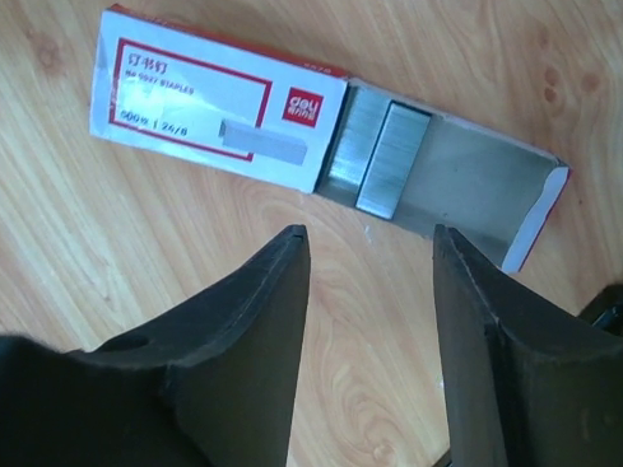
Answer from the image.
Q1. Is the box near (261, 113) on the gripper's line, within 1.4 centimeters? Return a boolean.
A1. False

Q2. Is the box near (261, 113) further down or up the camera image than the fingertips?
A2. The box near (261, 113) is further up in the camera image.

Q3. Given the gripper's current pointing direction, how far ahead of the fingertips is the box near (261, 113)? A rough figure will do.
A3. Moving straight along its axis, the tool tip reaches the level of the box near (261, 113) after 3 centimeters.

